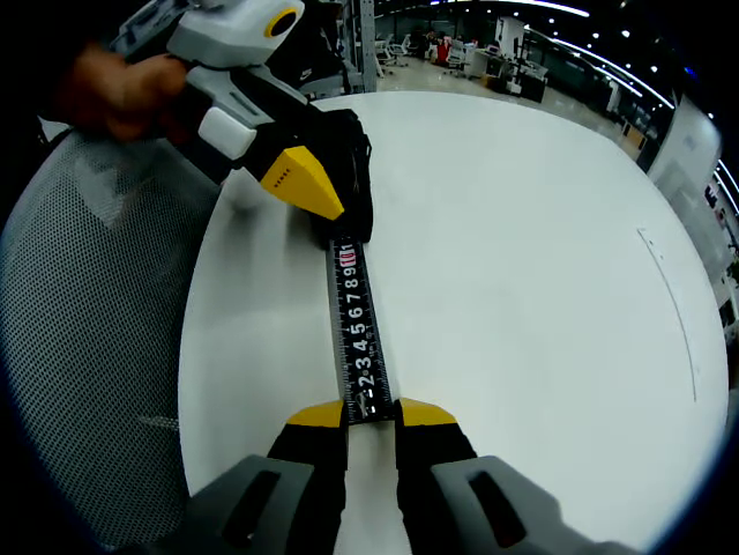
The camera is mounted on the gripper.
Comparing the spot at column 462, row 271 and the spot at column 356, row 409, the smaller distance from the camera belongs to the spot at column 356, row 409.
The spot at column 382, row 334 sits 5.8 in from the camera.
Comparing the spot at column 512, row 100 with the spot at column 327, row 353, the nearer to the camera is the spot at column 327, row 353.
Between the spot at column 364, row 115 and the spot at column 245, row 319, the lens is nearest to the spot at column 245, row 319.
